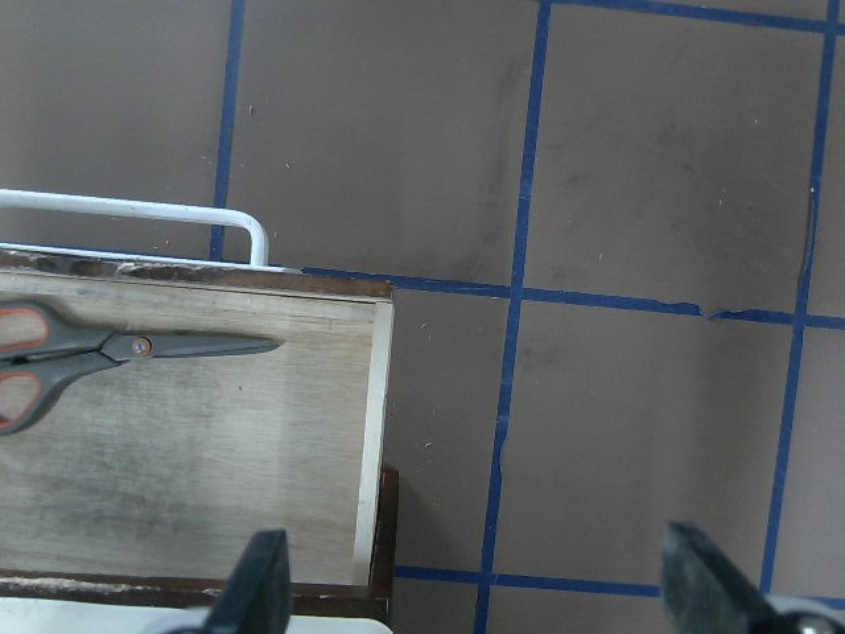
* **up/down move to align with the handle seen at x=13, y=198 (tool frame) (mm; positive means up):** 105
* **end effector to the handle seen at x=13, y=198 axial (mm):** 184
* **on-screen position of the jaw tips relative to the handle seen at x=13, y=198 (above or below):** below
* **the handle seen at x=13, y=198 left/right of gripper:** left
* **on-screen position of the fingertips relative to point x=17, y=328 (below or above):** below
